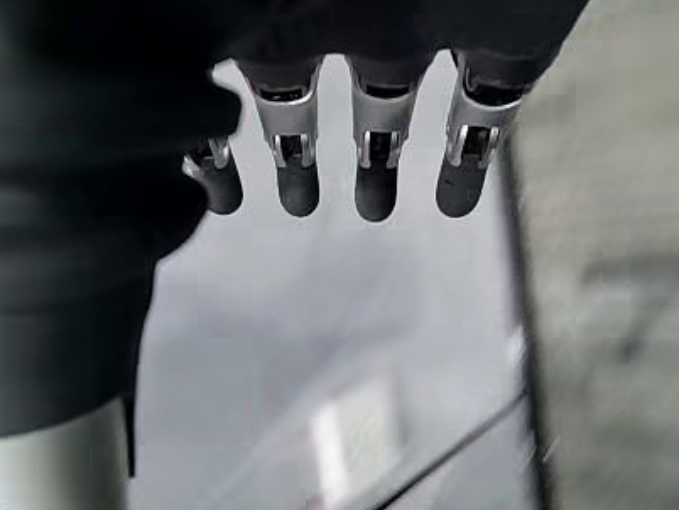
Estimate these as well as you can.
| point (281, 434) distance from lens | 38.9 cm |
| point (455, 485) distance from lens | 56.3 cm |
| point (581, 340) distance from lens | 67.6 cm |
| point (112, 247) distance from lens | 5.8 cm |
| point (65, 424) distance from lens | 6.2 cm |
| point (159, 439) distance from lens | 31.8 cm |
